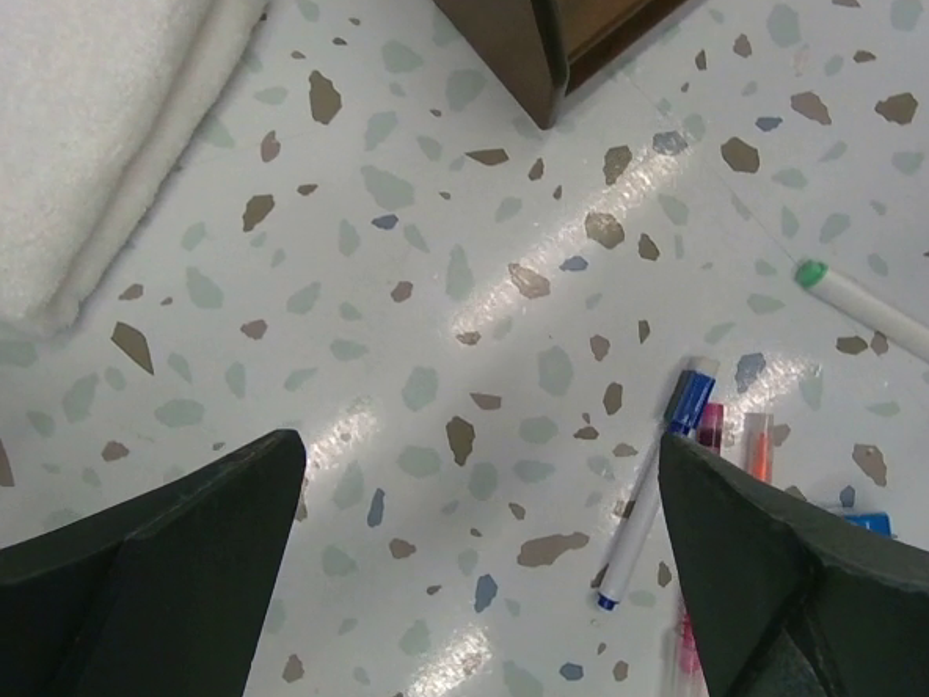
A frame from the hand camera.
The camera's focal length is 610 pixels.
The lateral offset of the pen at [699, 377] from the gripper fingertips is 86 millimetres to the right.
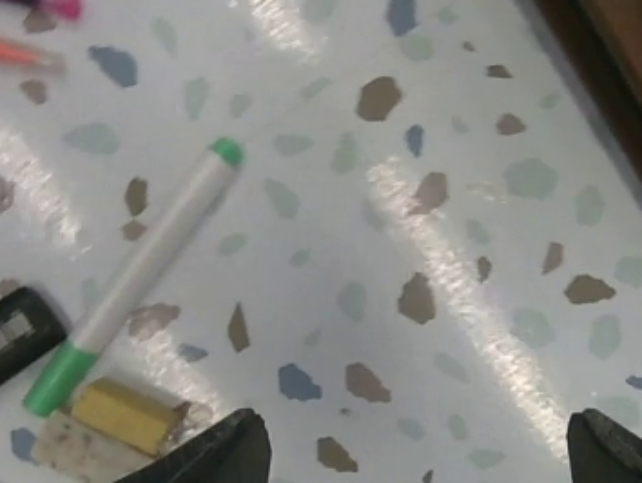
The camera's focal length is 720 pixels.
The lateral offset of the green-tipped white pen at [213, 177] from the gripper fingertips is 75 millimetres to the left.
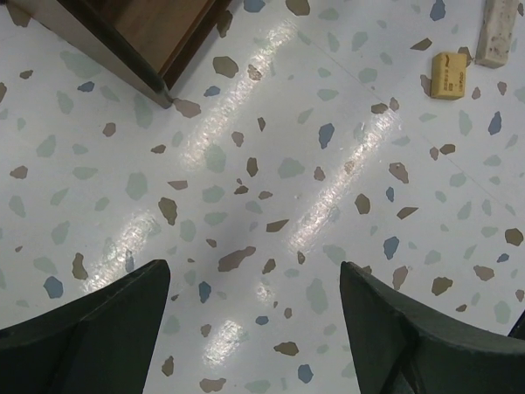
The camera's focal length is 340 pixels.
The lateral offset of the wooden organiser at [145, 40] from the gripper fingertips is 63 millimetres to the left.
